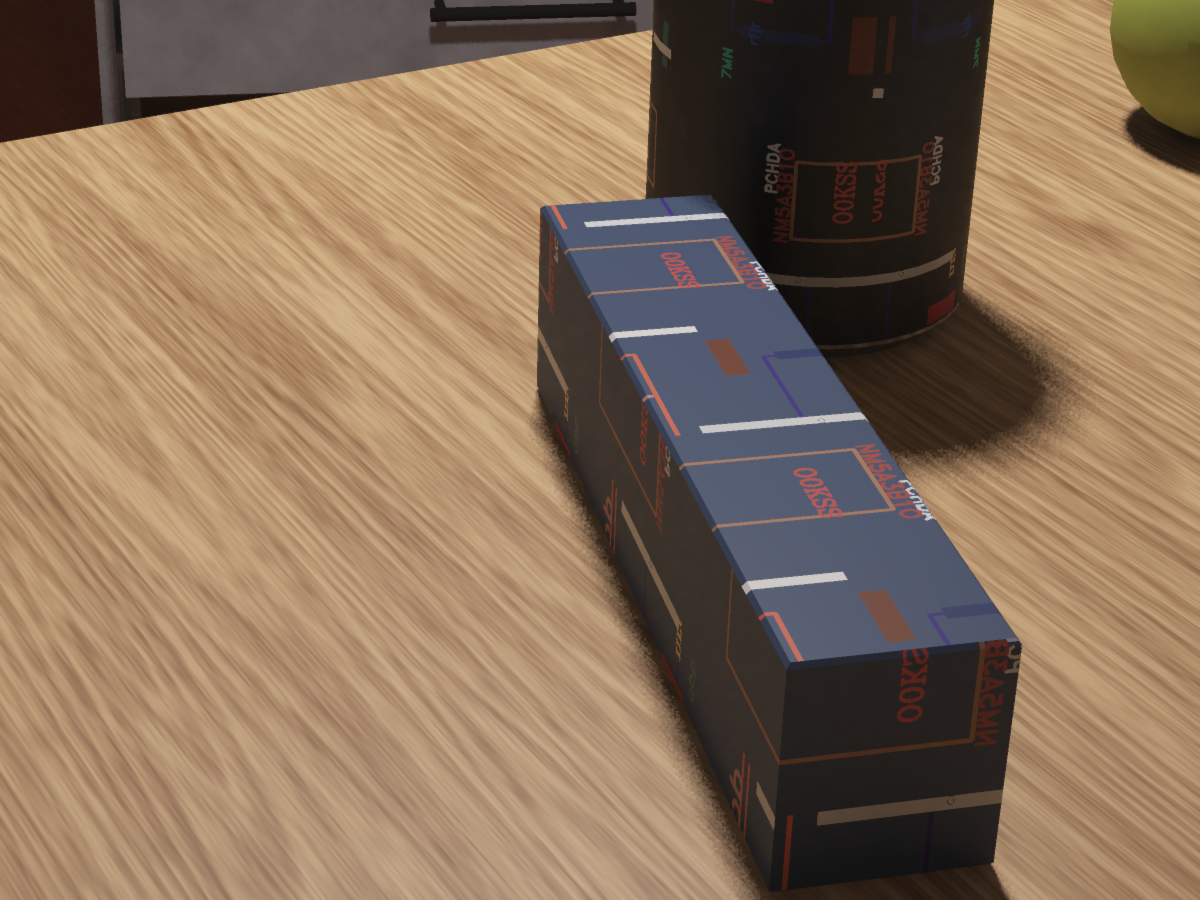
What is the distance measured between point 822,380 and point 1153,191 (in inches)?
8.89

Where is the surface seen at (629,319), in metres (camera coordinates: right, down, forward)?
(0.006, -0.024, 0.468)

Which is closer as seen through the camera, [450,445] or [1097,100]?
[450,445]

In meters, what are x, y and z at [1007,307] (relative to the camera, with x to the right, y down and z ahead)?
(0.094, -0.033, 0.578)

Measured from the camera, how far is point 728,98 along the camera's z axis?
526 millimetres

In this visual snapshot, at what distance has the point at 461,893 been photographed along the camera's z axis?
0.386 metres

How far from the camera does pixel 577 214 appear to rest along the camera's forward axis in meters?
0.511

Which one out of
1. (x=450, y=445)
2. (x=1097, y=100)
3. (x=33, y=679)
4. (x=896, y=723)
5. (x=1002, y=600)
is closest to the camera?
(x=896, y=723)

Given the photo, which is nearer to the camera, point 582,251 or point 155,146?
point 582,251

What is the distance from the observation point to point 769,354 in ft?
1.499

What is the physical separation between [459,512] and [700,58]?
114 mm

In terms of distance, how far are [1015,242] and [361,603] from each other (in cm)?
22.5

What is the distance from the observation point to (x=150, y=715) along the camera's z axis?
0.425 metres

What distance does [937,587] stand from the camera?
1.272 ft

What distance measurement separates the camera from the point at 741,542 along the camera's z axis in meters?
0.398

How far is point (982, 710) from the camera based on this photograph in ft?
1.246

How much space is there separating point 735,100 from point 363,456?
10.9 centimetres
